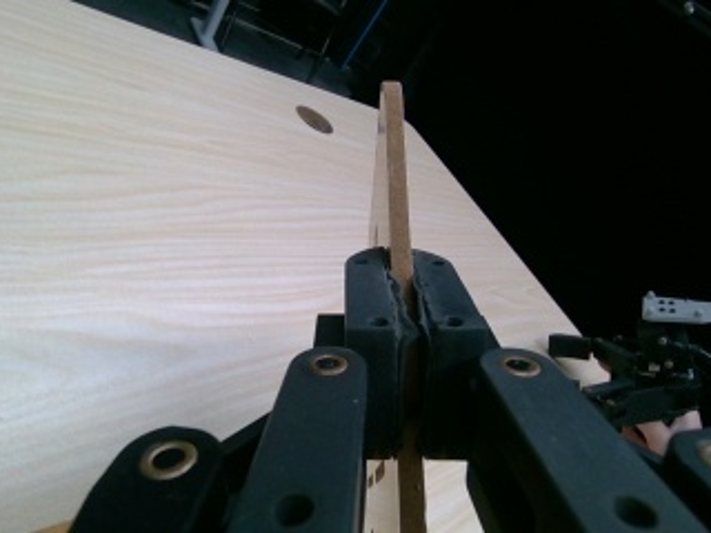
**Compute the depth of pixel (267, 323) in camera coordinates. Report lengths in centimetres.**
30.2 centimetres.

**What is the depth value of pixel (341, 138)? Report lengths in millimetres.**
567 millimetres.

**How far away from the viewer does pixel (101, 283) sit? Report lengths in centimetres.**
25.1 centimetres.

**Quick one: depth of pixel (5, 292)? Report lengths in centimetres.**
21.9 centimetres.

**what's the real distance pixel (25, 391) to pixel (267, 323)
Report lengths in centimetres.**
13.4 centimetres.

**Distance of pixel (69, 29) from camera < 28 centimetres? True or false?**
False.

